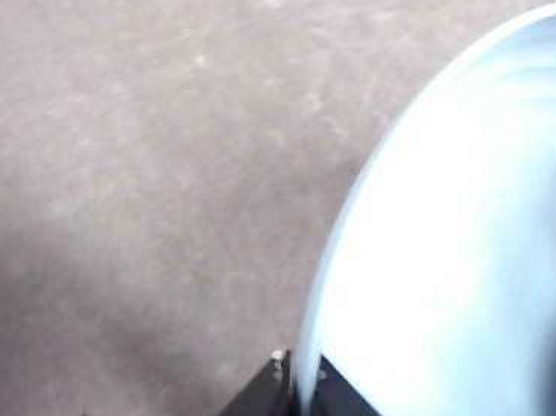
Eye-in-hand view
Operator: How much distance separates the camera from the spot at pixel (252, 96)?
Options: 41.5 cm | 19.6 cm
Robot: 41.5 cm
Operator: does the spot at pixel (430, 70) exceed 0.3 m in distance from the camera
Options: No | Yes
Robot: Yes
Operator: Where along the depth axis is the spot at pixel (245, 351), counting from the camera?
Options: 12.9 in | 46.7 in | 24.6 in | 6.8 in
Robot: 12.9 in
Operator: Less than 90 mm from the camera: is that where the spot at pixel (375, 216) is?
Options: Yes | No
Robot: No
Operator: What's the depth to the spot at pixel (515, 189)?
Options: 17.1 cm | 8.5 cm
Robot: 17.1 cm
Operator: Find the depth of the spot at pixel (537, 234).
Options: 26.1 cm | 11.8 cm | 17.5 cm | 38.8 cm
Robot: 17.5 cm
